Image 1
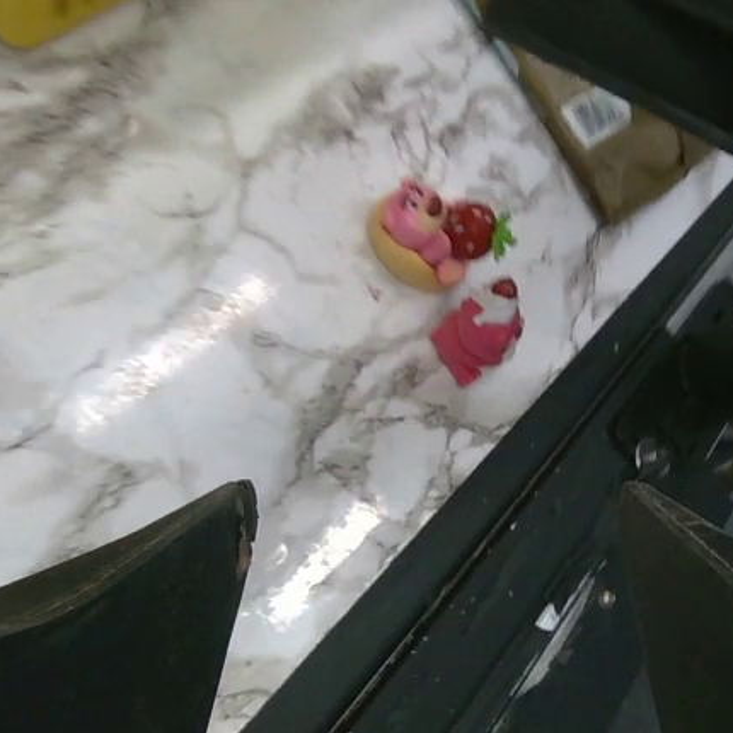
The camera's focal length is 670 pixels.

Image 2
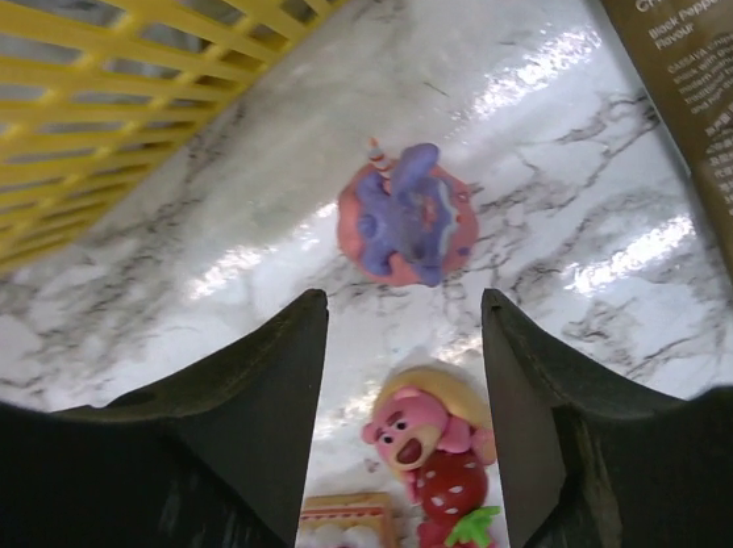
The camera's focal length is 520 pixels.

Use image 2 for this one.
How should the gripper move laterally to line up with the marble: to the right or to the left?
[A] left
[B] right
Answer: B
